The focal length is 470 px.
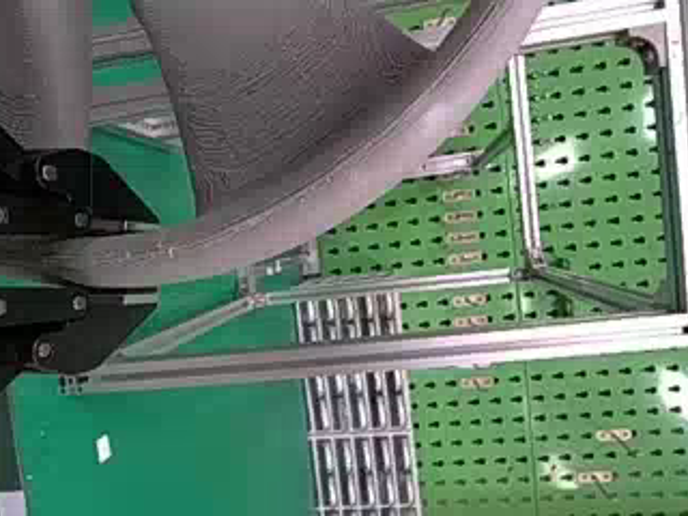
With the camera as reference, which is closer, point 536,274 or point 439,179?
point 536,274

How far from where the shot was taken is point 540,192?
1069 millimetres

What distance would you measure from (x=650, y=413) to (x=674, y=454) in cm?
10.9

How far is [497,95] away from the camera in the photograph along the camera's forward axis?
107.0 centimetres

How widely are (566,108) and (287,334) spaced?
2.632 ft

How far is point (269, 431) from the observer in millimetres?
767

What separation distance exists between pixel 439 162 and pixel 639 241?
0.49 meters

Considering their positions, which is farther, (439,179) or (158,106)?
(439,179)

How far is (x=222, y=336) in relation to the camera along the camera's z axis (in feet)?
2.10

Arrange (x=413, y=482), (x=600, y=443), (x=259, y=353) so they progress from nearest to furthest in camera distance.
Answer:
(x=259, y=353) → (x=413, y=482) → (x=600, y=443)

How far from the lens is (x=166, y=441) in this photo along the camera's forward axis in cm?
46.1

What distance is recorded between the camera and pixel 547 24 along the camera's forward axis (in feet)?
0.89

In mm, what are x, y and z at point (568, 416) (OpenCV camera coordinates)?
(532, 375, 1089)

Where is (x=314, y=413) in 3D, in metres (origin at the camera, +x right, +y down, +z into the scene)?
(-0.063, 0.340, 1.009)

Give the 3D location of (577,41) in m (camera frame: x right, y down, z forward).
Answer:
(0.140, -0.130, 0.278)

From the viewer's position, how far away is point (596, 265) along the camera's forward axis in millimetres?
1062

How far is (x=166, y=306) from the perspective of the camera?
498 mm

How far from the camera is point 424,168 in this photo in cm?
106.8

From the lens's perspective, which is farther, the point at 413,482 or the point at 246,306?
the point at 413,482

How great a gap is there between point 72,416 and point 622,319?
1.261ft

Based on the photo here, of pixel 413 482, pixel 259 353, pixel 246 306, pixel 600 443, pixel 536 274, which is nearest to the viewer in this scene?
pixel 259 353

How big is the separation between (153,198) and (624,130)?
1017mm

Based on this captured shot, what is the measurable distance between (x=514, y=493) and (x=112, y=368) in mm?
1094
